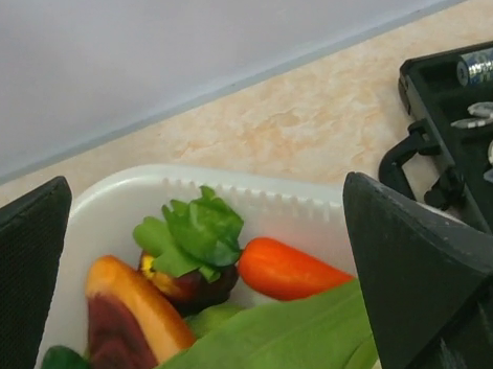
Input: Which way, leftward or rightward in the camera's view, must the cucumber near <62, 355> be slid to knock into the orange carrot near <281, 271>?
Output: Rightward.
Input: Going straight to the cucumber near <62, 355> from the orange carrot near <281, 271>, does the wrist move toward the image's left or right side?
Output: Left.
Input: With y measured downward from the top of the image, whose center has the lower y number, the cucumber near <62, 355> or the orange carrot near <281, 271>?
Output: The orange carrot.
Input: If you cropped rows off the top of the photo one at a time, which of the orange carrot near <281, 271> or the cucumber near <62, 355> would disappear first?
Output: The orange carrot.
